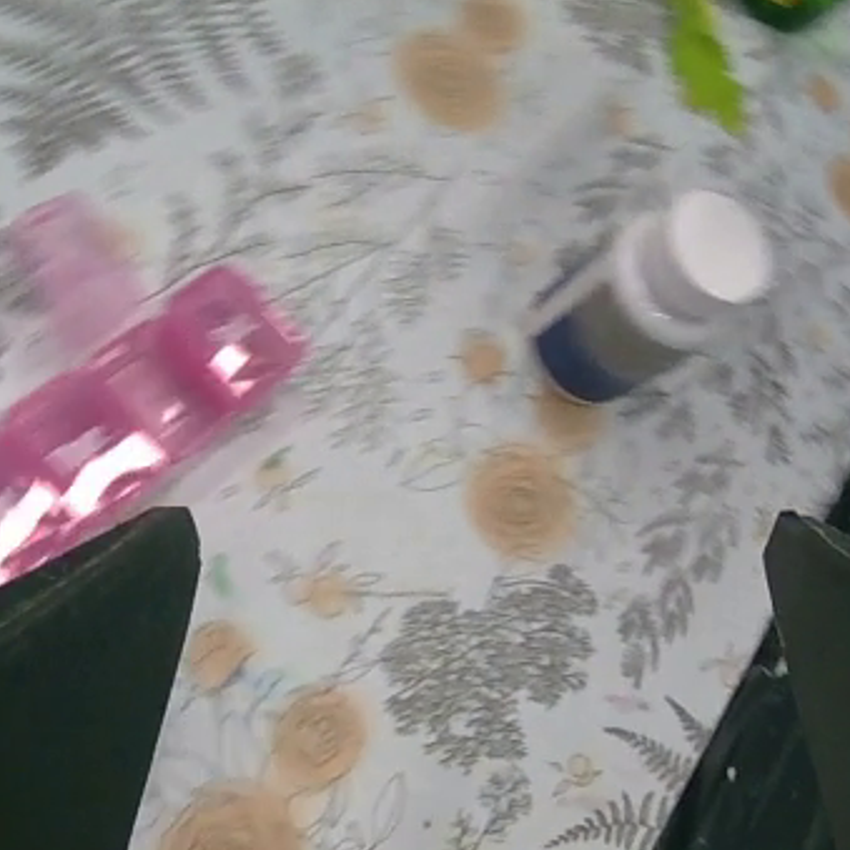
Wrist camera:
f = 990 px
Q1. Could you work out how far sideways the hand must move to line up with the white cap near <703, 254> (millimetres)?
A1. right 65 mm

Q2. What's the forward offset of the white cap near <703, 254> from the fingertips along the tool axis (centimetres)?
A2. 14.9 cm

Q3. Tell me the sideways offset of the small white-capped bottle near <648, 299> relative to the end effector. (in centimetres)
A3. right 5.0 cm

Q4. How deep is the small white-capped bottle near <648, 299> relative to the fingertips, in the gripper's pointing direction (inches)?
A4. 5.8 in

